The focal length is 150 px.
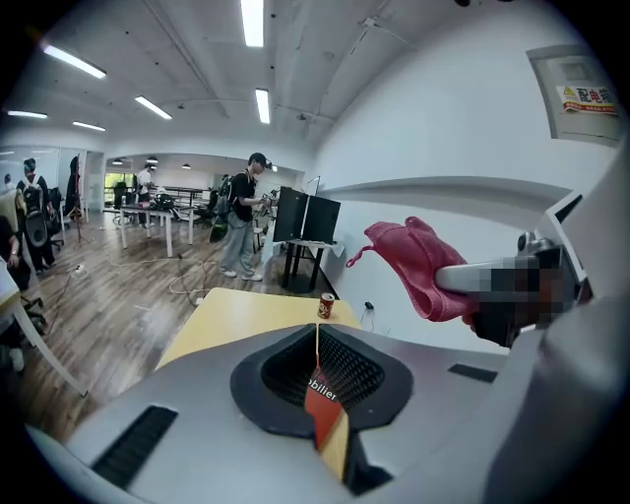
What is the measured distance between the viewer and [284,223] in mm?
1262

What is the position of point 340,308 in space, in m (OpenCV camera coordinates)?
(0.103, 0.250, 0.619)

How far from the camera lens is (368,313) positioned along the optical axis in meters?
1.26

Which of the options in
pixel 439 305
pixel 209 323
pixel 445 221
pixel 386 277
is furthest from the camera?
pixel 386 277

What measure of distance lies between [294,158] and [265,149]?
2.934 ft

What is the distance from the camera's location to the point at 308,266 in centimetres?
282.3

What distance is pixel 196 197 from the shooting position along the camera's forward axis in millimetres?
3708

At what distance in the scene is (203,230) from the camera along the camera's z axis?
340.0 cm

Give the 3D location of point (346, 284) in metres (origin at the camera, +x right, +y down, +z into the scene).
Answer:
(0.365, 0.401, 1.729)

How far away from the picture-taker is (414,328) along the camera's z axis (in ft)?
2.58

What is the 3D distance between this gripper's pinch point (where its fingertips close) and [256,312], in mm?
475

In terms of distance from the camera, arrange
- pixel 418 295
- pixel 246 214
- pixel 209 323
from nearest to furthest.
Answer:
1. pixel 418 295
2. pixel 209 323
3. pixel 246 214

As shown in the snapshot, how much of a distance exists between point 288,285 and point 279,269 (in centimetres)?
52.7

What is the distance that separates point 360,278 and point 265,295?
1.11m

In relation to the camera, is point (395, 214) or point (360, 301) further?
point (360, 301)

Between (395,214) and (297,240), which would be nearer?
(395,214)

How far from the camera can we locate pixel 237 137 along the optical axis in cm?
324.1

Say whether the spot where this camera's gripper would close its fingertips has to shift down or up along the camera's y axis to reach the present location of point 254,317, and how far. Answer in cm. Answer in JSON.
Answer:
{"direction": "down", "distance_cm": 17.7}

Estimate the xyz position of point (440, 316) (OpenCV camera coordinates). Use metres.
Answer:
(0.117, 0.062, 0.110)

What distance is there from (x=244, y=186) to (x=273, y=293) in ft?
4.36

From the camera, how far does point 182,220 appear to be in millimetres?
3708

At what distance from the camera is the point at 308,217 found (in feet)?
5.03

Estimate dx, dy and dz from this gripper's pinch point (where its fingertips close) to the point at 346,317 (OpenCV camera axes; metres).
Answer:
(0.116, 0.215, 0.457)

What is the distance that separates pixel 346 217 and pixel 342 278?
0.84 m

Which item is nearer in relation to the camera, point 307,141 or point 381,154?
point 381,154

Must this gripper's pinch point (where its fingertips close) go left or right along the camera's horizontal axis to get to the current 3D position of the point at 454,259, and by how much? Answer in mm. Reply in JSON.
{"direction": "right", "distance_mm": 142}

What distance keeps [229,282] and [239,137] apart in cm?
401.1
